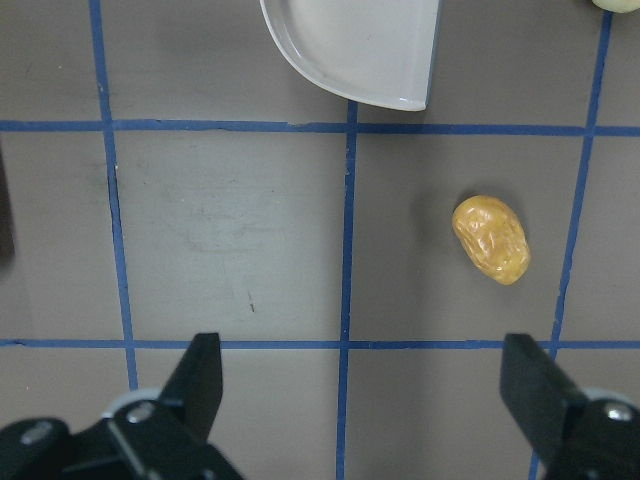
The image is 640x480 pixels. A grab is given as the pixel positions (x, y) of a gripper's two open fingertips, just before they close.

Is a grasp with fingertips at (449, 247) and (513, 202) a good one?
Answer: Yes

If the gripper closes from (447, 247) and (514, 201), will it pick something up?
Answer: Yes

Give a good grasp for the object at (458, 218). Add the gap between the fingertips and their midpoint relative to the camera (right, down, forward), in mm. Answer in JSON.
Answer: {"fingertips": [[453, 254], [522, 218]], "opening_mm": 78, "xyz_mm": [167, -2, 472]}

